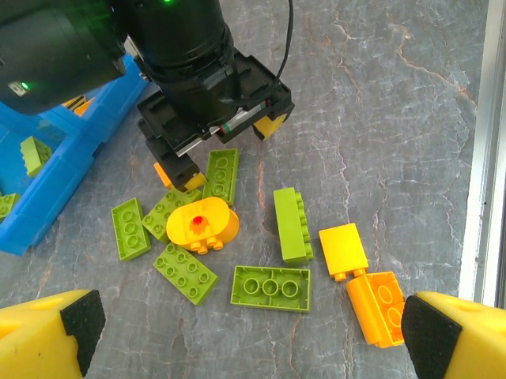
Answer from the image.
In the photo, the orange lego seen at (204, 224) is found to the left of the gripper.
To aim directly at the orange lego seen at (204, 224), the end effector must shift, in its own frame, down.
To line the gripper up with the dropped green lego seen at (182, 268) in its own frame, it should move 2.6 inches left and 4.9 inches down.
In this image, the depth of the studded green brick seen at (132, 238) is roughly 13.1 inches.
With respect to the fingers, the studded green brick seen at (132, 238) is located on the left.
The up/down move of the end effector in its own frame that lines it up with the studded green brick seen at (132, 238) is 4.7 inches down.
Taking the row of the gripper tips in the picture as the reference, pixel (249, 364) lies below it.
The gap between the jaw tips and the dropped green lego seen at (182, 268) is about 8.5 inches.
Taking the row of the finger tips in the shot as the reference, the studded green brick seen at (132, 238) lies above it.
